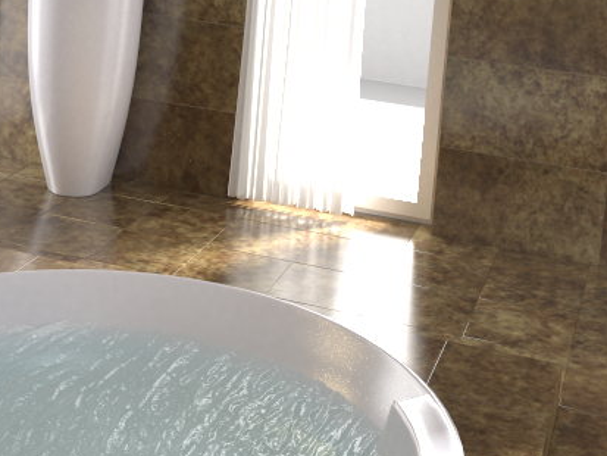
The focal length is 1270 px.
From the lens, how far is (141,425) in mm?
3398

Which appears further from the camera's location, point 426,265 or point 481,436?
point 426,265

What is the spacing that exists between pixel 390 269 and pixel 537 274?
0.55 metres

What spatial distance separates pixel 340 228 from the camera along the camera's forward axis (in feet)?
16.8

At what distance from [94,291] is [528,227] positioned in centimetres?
183

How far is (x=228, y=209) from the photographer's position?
5.21 m

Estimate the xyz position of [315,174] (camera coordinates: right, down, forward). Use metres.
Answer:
(0.05, -0.21, 5.15)

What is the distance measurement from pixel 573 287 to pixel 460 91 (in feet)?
2.67

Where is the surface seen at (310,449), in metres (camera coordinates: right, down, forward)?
(0.02, 0.52, 3.38)

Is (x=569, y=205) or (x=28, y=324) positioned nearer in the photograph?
(x=28, y=324)

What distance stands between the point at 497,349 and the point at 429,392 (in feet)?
2.75

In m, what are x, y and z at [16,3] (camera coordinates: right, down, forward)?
(-1.23, -0.94, 5.36)

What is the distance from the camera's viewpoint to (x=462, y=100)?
4.93m

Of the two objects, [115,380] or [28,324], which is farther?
[28,324]

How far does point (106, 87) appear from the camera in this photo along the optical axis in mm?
4978

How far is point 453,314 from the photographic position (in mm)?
4433

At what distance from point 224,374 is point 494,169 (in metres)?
1.70

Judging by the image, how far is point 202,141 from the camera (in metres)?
5.30

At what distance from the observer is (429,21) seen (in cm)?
748

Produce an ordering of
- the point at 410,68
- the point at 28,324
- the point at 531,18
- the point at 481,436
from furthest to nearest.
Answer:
the point at 410,68 → the point at 531,18 → the point at 28,324 → the point at 481,436

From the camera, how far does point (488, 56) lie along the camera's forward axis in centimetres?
485

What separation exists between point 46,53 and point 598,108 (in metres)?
2.11

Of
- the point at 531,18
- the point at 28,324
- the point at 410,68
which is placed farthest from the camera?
the point at 410,68
